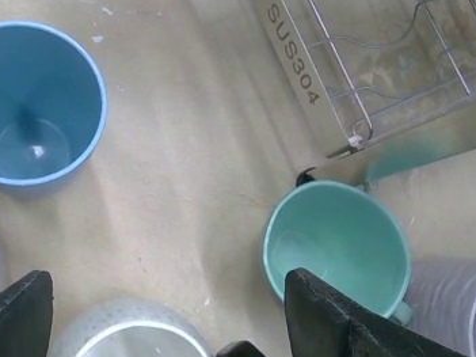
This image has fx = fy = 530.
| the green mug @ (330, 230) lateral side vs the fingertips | Right. |
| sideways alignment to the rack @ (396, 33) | 7 inches right. |
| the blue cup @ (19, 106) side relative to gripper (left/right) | Left. |
